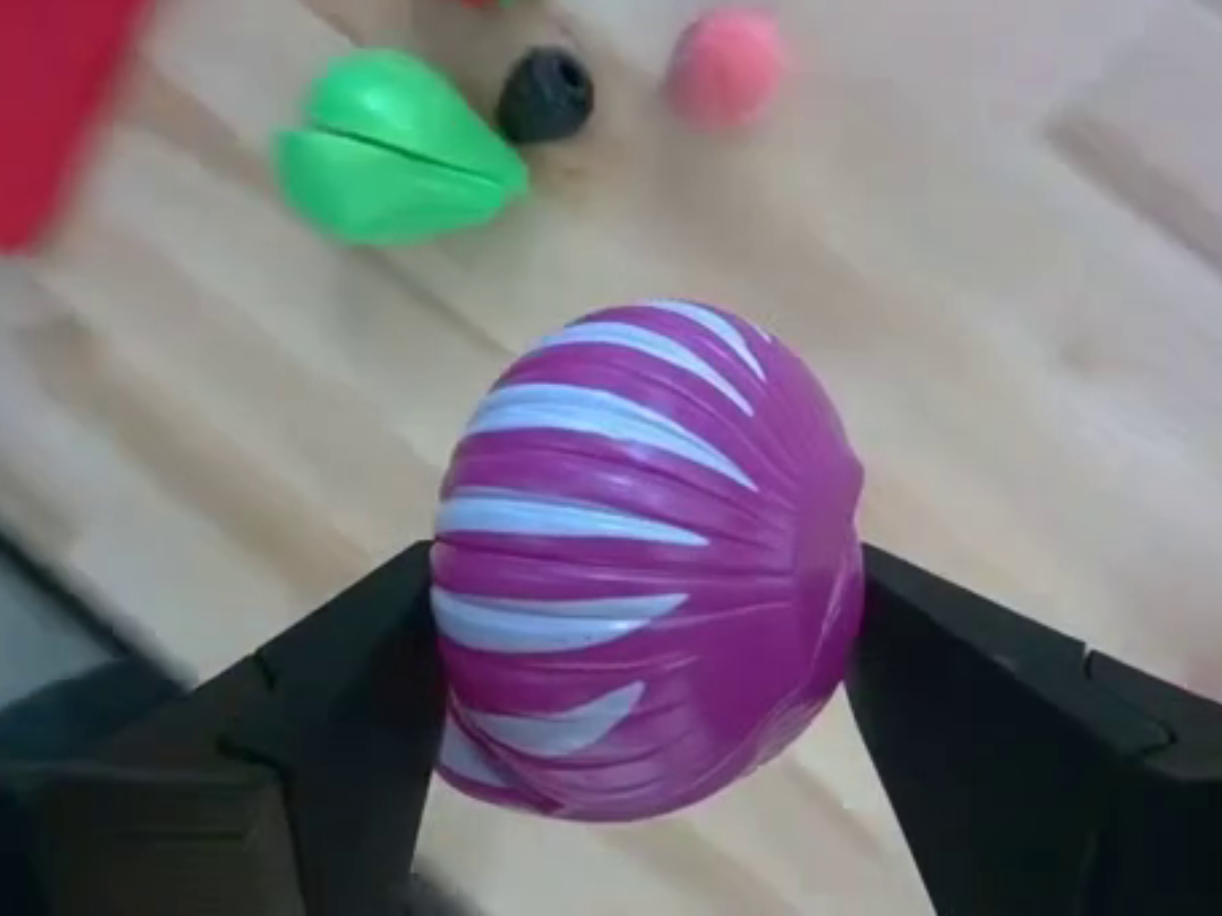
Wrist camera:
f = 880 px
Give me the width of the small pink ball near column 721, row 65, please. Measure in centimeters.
around 2.5 centimeters
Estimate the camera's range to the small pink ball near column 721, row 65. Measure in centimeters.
around 20.0 centimeters
